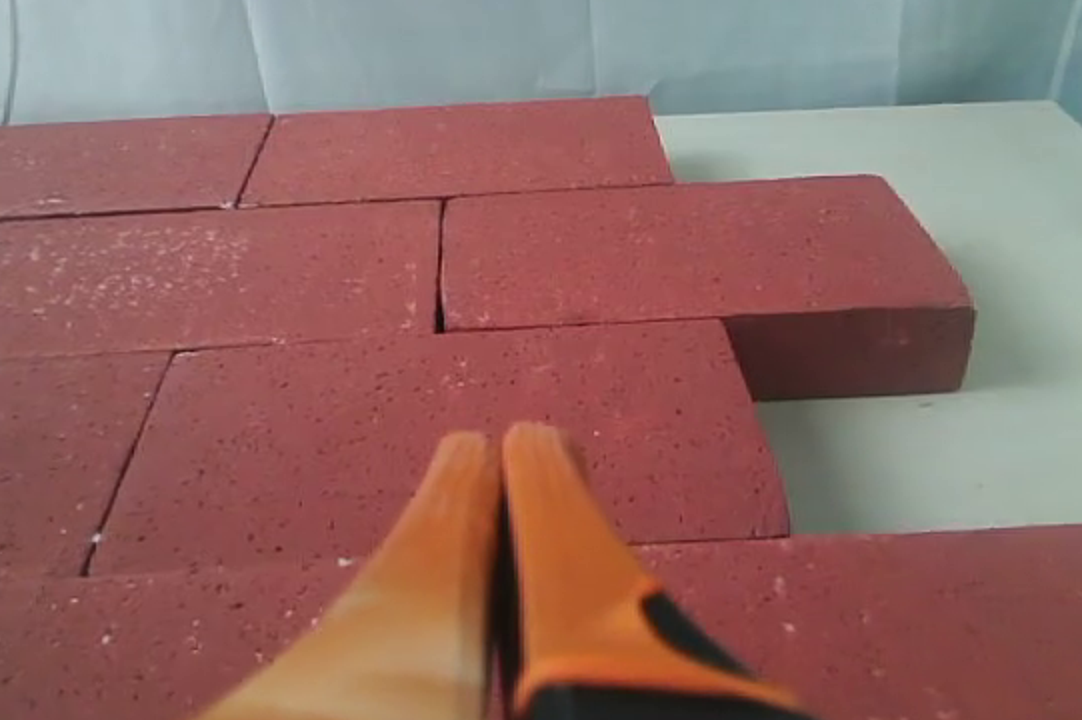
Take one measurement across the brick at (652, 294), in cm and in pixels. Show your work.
Actual size ≈ 23.2 cm
Edge pixels: (445, 304), (960, 280)
Apparent size = √((960 − 445)² + (304 − 280)²) = 516 px
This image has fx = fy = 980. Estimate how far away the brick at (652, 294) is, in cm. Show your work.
Depth = focal length × actual size ÷ apparent size = 980 × 23.2 ÷ 516 = 44.1 cm
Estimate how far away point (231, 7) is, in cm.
69.3
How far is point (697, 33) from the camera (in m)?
0.700
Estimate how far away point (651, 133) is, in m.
0.581
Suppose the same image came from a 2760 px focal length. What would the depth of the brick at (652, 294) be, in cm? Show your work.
Depth = focal length × actual size ÷ apparent size = 2760 × 23.2 ÷ 516 = 124.1 cm
